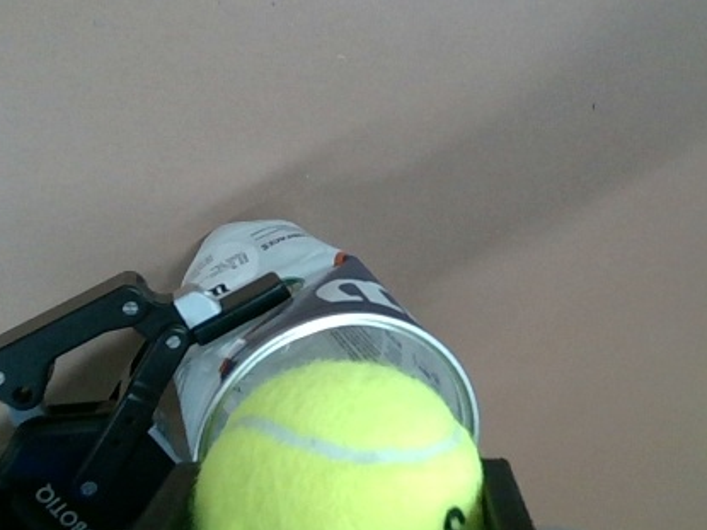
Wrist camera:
**What's the distance to the tennis ball at (338, 501) from the camera position? Reply in plain English.**
Around 12.6 centimetres.

**What's the distance to the point at (256, 215) from the camera position? Reply in plain English.**
Around 36.0 centimetres.

**What's the distance to the point at (518, 176) from the camera position? Reply in plain English.**
Around 38.0 centimetres.

